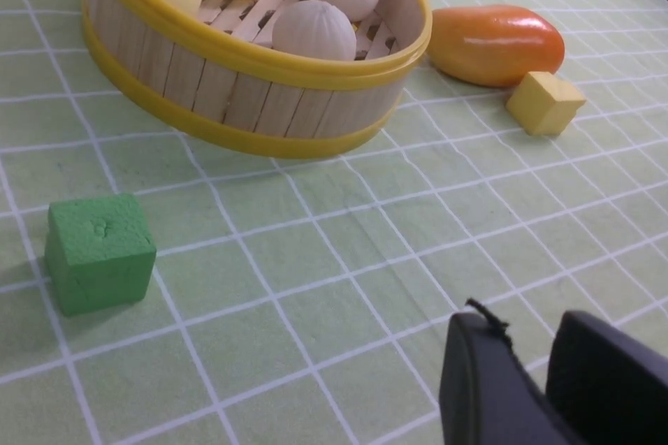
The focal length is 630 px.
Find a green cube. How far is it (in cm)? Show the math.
Position in the image: (98, 243)
Edge pixels: (90, 198), (110, 306)
Apparent size = sqrt((110 - 90)**2 + (306 - 198)**2) = 110 px
True size ~ 4.5 cm
Depth = focal length * true size / apparent size = 630 * 4.5 / 110 = 25.8 cm
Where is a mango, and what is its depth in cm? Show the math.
Position in the image: (496, 42)
Edge pixels: (496, 4), (496, 86)
Apparent size = 86 - 4 = 82 px
True size ~ 6.5 cm
Depth = focal length * true size / apparent size = 630 * 6.5 / 82 = 49.9 cm
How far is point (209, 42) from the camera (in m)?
0.322
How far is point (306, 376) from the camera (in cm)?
27.4
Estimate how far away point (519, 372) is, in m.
0.095
